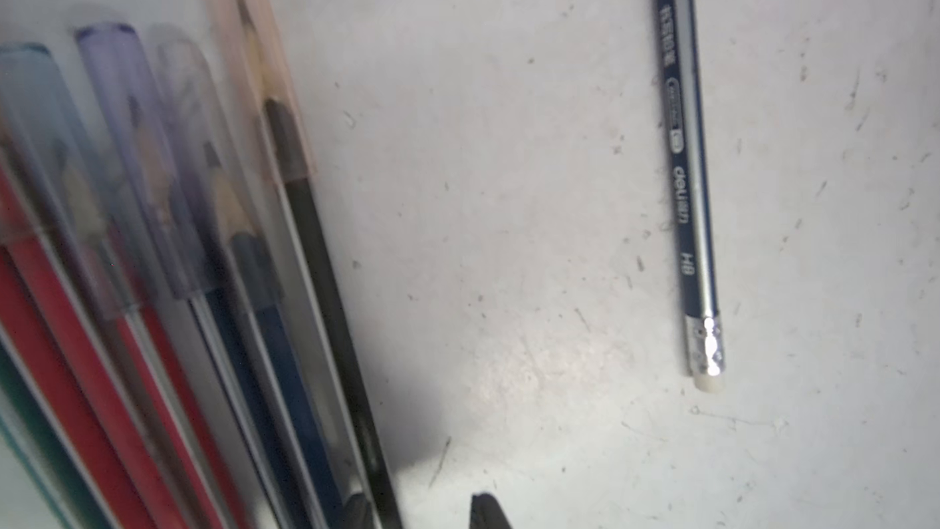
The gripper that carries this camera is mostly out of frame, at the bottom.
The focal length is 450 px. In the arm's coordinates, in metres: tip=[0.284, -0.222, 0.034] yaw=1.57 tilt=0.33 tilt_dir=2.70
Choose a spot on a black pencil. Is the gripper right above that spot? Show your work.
Black pencil: at (325, 301)
Spot straight below the gripper: (418, 469)
Error right in the image: about -0.021 m
Error up in the image: about 0.042 m
Image right, in the arm's axes = (cos(yaw), sin(yaw)) = (cos(1.57), sin(1.57)) = (0.001, 1.000)
Image up, in the arm's axes = (-sin(yaw), cos(yaw)) = (-1.000, 0.001)
Move = error right * image right + error up * image up = -0.021 * (0.001, 1.000) + 0.042 * (-1.000, 0.001) = (-0.042, -0.021) m
New position = tip + move = (0.284, -0.222) + (-0.042, -0.021) = (0.242, -0.243) m
Length of the move = sqrt((-0.042)^2 + (-0.021)^2) = 0.047 m
Lined up (within 0.02 m)? 0.047 >= 0.02, so no
